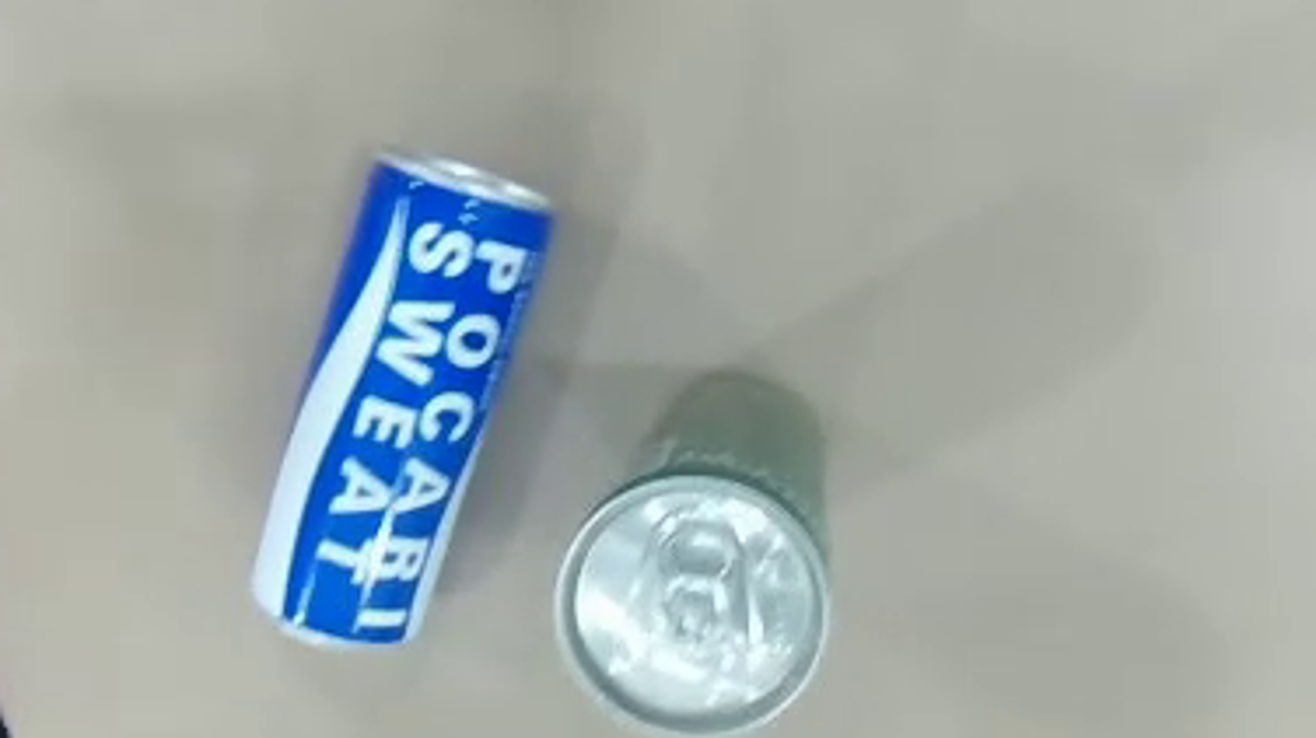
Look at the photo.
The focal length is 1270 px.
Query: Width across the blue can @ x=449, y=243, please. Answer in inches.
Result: Approximately 1.9 inches
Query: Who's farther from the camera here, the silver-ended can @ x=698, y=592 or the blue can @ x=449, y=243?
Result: The blue can
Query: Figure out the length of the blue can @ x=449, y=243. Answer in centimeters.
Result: Approximately 13.3 centimeters
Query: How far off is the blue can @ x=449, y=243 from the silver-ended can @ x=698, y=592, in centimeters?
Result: Approximately 12.3 centimeters
